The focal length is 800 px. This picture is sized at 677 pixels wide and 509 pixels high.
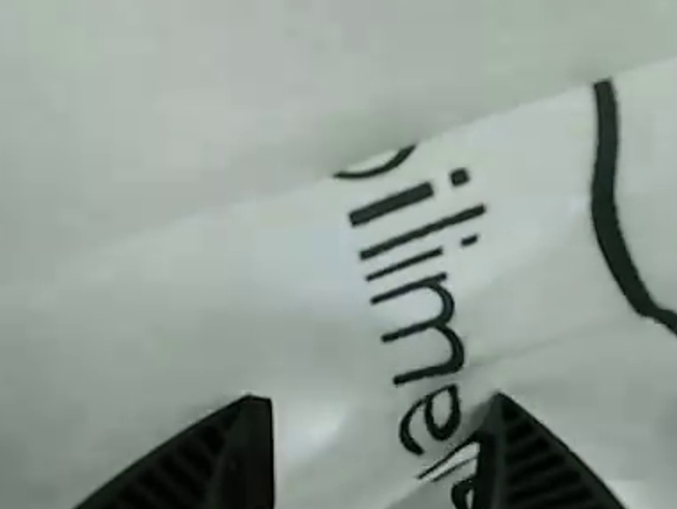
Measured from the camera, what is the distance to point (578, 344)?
13.9cm

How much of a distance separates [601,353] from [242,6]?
0.08 meters

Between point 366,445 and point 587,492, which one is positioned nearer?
point 587,492

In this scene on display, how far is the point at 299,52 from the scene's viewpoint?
0.405ft

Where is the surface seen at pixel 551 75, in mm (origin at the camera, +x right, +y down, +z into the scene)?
(33, -27, 126)

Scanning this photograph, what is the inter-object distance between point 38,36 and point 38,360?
2.09 inches

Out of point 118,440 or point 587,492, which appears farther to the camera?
point 118,440

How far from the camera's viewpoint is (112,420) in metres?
0.14

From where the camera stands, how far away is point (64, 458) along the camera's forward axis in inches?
5.61

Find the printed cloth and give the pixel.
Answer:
(331, 308)

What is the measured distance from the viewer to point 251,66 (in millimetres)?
124

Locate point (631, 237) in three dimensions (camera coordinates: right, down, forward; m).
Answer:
(0.047, -0.003, 0.132)

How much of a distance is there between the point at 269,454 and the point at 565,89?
0.07 m

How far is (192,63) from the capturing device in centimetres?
12.3

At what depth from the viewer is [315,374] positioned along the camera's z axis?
14.0cm

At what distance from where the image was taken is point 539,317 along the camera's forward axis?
0.450 feet

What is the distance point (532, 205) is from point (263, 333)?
4.9cm
